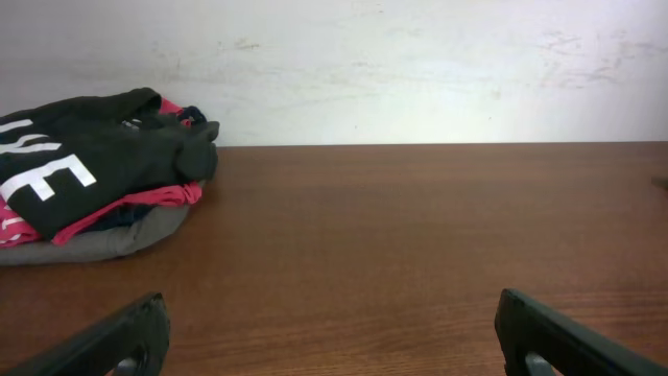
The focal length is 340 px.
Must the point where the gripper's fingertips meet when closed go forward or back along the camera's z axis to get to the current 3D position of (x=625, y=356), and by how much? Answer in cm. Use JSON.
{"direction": "back", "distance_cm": 3.6}

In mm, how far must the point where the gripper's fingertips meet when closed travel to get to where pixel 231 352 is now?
211

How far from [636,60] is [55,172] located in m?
0.921

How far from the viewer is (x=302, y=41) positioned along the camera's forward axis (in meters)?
0.541

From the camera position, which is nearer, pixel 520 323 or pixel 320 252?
pixel 520 323

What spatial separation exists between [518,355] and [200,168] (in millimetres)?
367

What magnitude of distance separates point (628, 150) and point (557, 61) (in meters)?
0.251

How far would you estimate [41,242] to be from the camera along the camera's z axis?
0.322 meters

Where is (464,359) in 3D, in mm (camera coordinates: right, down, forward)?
(104, 137, 269)

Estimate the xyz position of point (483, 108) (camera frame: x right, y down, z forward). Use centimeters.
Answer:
(28.2, -15.3, 64.2)

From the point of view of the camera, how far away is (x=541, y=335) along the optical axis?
0.075 metres

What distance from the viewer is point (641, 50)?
2.060 feet

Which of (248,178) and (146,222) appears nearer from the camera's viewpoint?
(146,222)

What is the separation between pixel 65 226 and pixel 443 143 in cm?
59.6

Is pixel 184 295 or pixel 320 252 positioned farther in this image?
pixel 320 252

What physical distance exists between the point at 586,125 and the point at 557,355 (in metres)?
0.796

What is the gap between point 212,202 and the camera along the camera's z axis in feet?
1.479

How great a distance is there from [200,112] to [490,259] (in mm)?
482

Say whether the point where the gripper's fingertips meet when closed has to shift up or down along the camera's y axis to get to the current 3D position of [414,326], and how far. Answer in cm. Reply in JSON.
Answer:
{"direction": "down", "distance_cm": 8.6}

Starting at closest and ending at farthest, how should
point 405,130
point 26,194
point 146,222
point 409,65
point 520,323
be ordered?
point 520,323 < point 26,194 < point 146,222 < point 409,65 < point 405,130

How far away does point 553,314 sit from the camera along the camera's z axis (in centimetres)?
7.5

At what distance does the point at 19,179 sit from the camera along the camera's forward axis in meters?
0.306

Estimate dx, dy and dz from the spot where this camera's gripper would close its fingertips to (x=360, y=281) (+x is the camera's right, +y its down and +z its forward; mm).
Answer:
(26, 59, 243)

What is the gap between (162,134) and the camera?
37.8 cm

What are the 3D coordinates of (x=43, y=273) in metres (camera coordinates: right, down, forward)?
(-0.285, 0.082, 0.327)

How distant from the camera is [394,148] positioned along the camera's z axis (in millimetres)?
629

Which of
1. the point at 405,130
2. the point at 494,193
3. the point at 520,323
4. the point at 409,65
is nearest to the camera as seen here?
the point at 520,323
